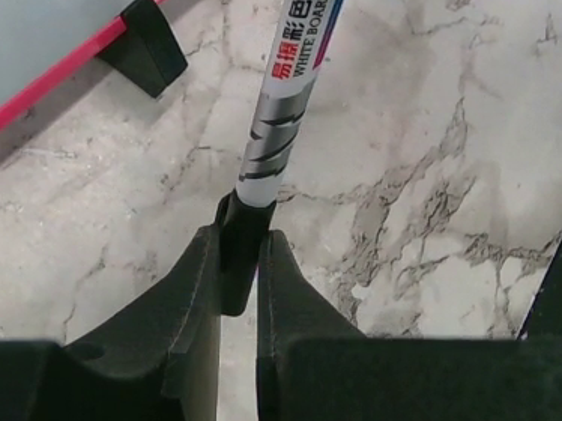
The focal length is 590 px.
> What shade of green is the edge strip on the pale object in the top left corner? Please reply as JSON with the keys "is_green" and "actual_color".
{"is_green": false, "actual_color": "pinkish red"}
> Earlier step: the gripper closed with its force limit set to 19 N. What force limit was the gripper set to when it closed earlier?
19 N
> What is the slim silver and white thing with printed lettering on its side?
A whiteboard marker
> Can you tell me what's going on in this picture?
Two dark gripper fingers are at the black end of a whiteboard marker, above a white surface with grey marble veining. In the top left corner is part of a pale panel with a pinkish-red edge and a black piece attached to it.
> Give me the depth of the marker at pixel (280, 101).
Around 122 mm
